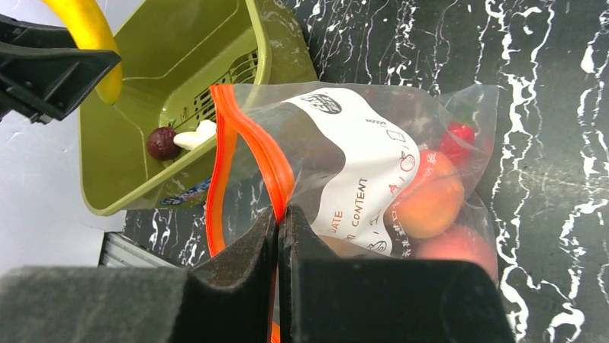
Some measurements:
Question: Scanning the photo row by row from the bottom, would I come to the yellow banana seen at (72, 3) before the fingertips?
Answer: No

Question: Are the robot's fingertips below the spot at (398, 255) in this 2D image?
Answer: No

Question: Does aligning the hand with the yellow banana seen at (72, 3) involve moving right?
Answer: No

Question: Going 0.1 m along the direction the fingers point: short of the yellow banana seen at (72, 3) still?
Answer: Yes

